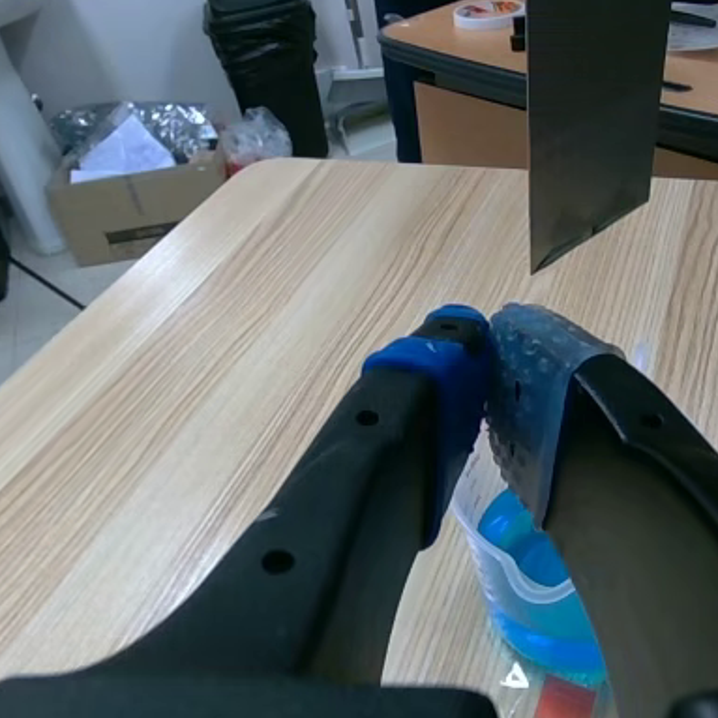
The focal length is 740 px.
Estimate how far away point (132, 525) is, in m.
0.374
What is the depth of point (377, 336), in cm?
46.6
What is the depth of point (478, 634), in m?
0.304
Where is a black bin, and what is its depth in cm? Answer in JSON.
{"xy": [257, 21], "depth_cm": 208.3}
